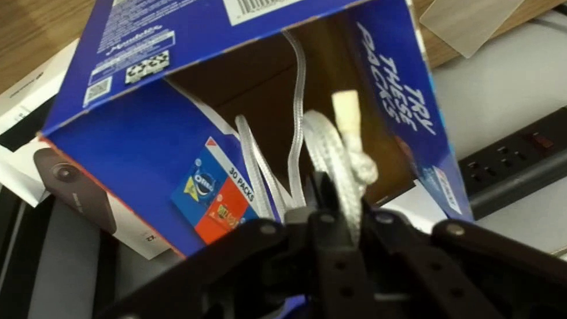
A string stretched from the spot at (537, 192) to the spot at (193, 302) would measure 38.1 cm.
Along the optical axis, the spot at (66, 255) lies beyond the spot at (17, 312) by 8.7 cm.
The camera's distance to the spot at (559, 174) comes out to 37.9 cm.
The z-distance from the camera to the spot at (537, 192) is 38.7 cm.
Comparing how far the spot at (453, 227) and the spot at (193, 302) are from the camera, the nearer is the spot at (193, 302).
